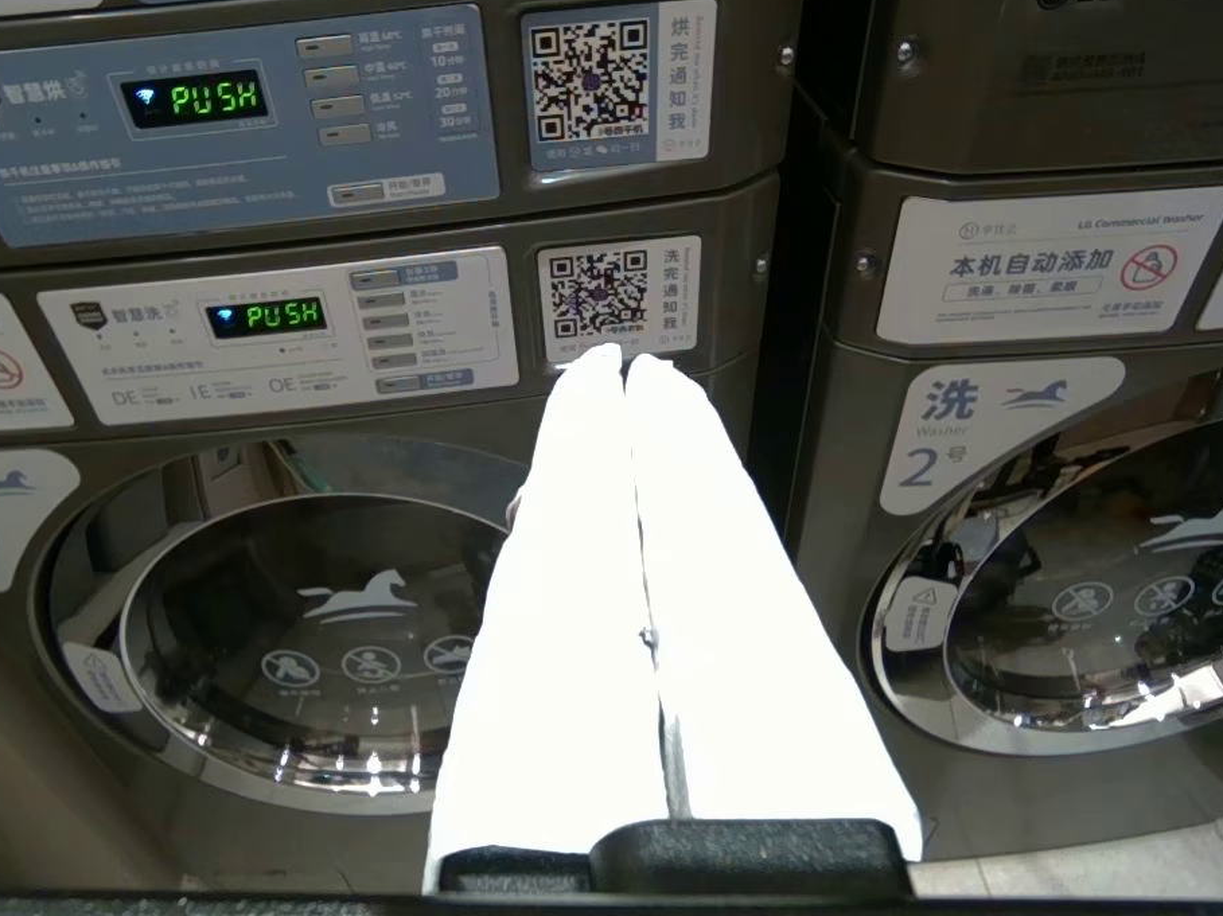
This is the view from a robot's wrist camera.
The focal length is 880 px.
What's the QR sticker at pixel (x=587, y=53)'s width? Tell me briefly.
Looks like 64 mm.
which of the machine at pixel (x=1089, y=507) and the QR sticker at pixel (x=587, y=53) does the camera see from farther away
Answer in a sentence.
The machine sits farther back.
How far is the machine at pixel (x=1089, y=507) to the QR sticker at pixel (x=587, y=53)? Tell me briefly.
Estimated: 575 mm.
